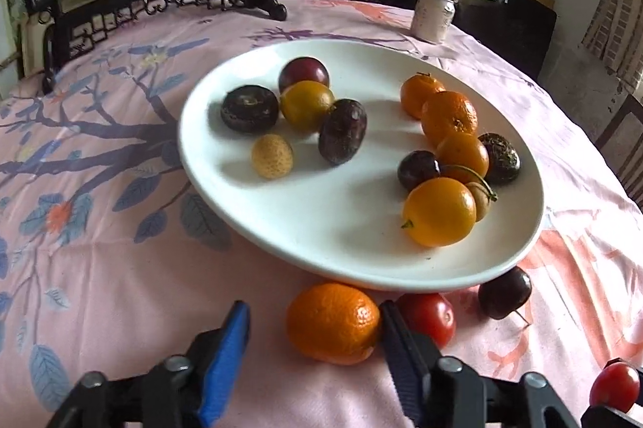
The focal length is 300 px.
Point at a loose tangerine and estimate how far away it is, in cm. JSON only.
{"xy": [334, 323], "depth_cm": 10.2}
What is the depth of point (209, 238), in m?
0.153
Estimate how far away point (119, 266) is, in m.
0.136
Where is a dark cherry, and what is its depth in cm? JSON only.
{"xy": [505, 292], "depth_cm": 12.6}
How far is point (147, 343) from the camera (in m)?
0.117
